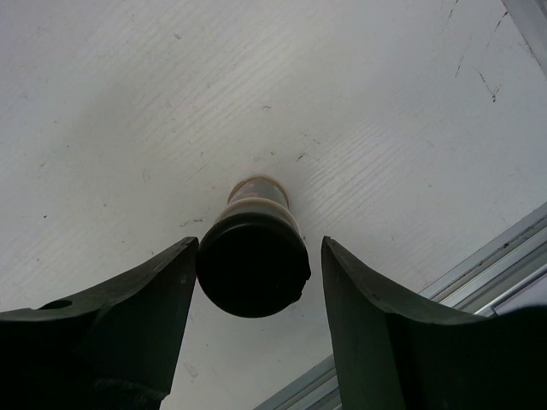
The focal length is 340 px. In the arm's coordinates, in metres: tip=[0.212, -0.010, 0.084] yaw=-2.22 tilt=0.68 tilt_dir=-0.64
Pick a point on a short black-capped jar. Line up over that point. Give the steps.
Short black-capped jar: at (254, 266)
Spot straight below the gripper: (259, 247)
Gap right in the picture ≈ 0.000 m
Gap up in the picture ≈ 0.004 m
Picture right, in the arm's axes = (cos(yaw), sin(yaw)) = (cos(-2.22), sin(-2.22)) = (-0.605, -0.797)
Picture up, in the arm's axes = (-sin(yaw), cos(yaw)) = (0.797, -0.605)
Move = gap right * picture right + gap up * picture up = 0.000 * (-0.605, -0.797) + 0.004 * (0.797, -0.605) = (0.003, -0.002) m
New position = tip + move = (0.212, -0.010) + (0.003, -0.002) = (0.215, -0.012) m
Distance to move = sqrt(0.003^2 + (-0.002)^2) = 0.004 m
Lined up before moving (within 0.02 m)? 0.004 < 0.02, so yes
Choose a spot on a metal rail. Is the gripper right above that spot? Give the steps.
Metal rail: at (479, 273)
Spot straight below the gripper: (259, 247)
Gap right in the picture ≈ 0.151 m
Gap up in the picture ≈ -0.045 m
Picture right, in the arm's axes = (cos(yaw), sin(yaw)) = (cos(-2.22), sin(-2.22)) = (-0.605, -0.797)
Picture up, in the arm's axes = (-sin(yaw), cos(yaw)) = (0.797, -0.605)
Move = gap right * picture right + gap up * picture up = 0.151 * (-0.605, -0.797) + (-0.045) * (0.797, -0.605) = (-0.127, -0.093) m
New position = tip + move = (0.212, -0.010) + (-0.127, -0.093) = (0.085, -0.103) m
Distance to move = sqrt((-0.127)^2 + (-0.093)^2) = 0.157 m
Lined up (within 0.02 m)? 0.157 >= 0.02, so no
